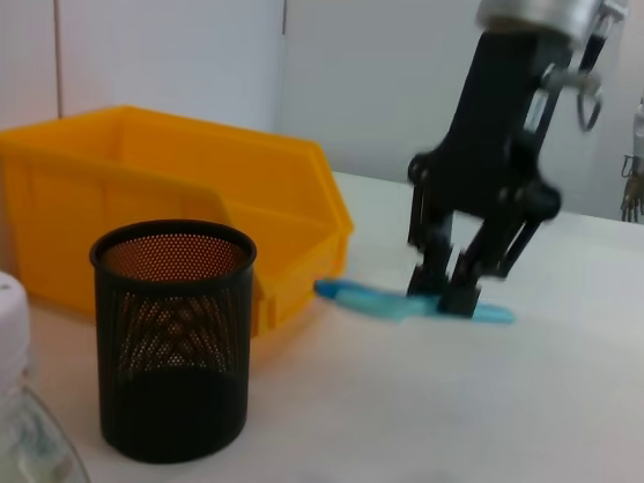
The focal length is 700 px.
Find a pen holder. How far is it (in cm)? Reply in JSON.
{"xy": [157, 335], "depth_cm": 33.9}
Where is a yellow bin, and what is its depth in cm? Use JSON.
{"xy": [83, 176], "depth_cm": 44.4}
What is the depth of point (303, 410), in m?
0.412
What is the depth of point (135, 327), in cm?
33.7
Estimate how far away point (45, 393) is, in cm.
40.8
